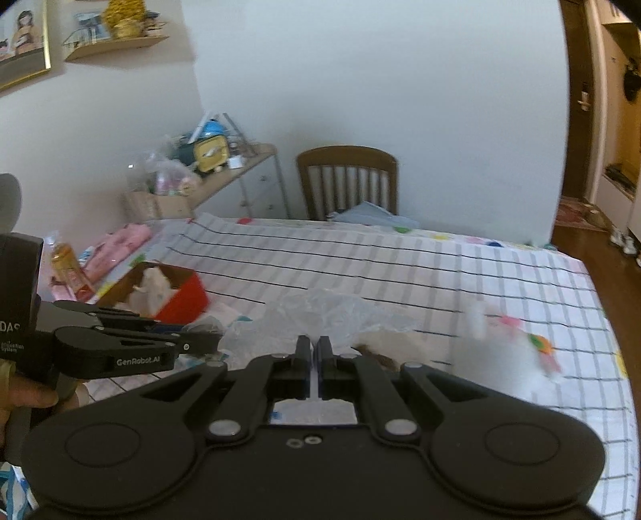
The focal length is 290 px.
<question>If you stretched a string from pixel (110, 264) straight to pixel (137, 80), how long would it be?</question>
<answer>Approximately 78.4 cm.</answer>
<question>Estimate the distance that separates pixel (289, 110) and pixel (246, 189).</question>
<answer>I get 40.2 cm.</answer>
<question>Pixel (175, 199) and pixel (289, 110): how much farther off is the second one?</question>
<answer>That's about 31.1 cm.</answer>
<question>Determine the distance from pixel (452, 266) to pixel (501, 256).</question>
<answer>Approximately 10.7 cm.</answer>
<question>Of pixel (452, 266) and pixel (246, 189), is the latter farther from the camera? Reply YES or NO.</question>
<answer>YES.</answer>
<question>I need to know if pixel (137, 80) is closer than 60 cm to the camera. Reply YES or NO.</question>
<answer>NO.</answer>
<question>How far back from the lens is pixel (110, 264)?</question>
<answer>Pixel (110, 264) sits about 66.2 cm away.</answer>
